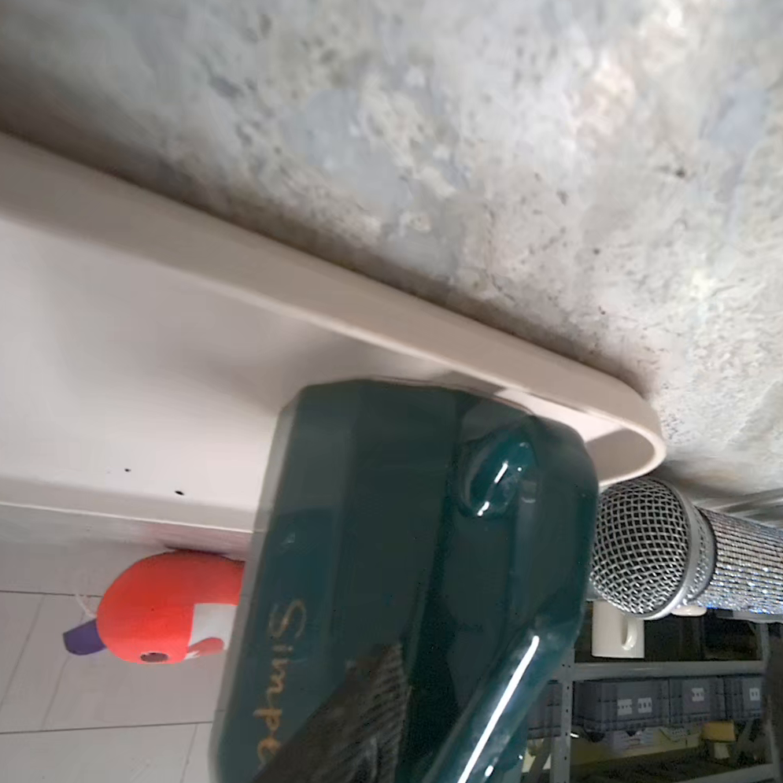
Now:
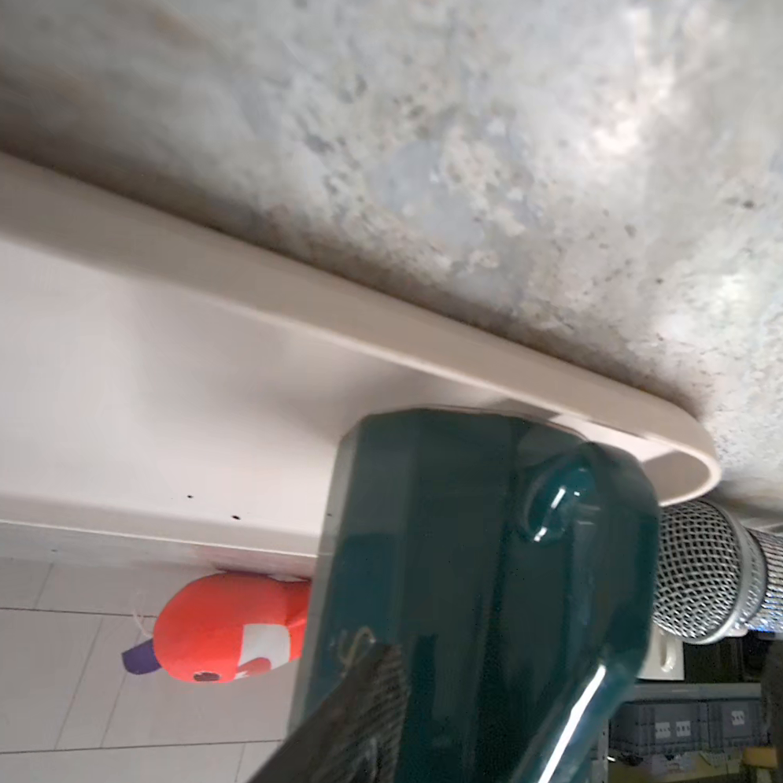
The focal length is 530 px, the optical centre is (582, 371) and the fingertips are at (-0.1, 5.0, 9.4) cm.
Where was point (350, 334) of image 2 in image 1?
[280, 299]
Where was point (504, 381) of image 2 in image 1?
[447, 352]
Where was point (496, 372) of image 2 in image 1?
[437, 343]
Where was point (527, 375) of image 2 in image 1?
[470, 347]
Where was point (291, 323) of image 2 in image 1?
[214, 285]
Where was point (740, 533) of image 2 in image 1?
[690, 512]
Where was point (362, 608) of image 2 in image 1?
[297, 584]
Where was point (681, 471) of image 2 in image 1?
[627, 449]
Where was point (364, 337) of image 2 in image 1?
[296, 302]
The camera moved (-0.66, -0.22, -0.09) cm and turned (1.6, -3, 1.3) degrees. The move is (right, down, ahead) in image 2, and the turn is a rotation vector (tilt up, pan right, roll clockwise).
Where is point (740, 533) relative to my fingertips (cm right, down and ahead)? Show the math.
Same point in image 1: (690, 512)
Lens distortion: small, but non-square pixels can throw off triangulation
Depth ≈ 20.1 cm
Right of the camera ≈ 6.0 cm
Down from the camera ≈ 5.8 cm
Offset = (right, down, depth) − fingertips = (6.0, 5.8, 20.1) − (-0.1, 5.0, 9.4) = (6.1, 0.8, 10.7) cm
Between the fingers? no
